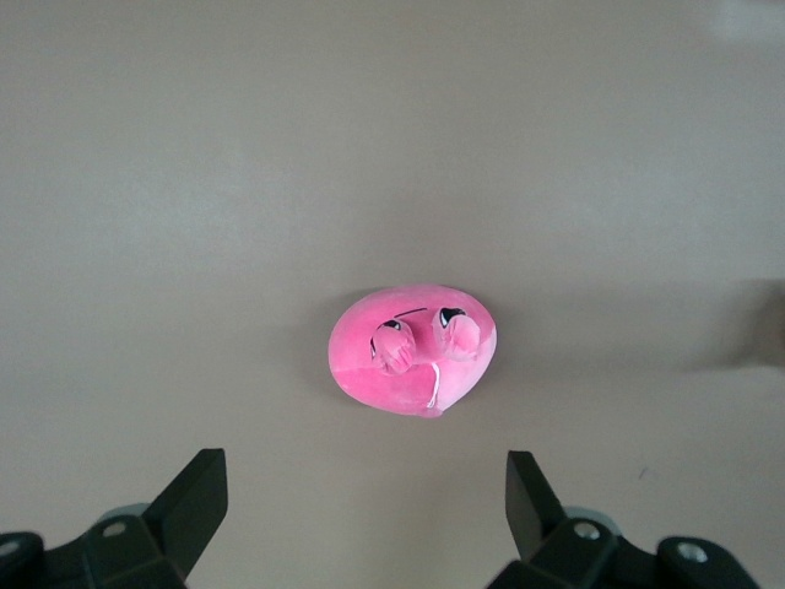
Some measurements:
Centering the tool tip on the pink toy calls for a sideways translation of 25 millimeters to the right.
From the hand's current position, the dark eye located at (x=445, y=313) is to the right.
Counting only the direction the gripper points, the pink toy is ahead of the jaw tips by 291 millimeters.
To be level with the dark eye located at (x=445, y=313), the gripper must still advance 291 millimeters.
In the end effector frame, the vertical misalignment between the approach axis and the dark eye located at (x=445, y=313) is 24 millimeters up.
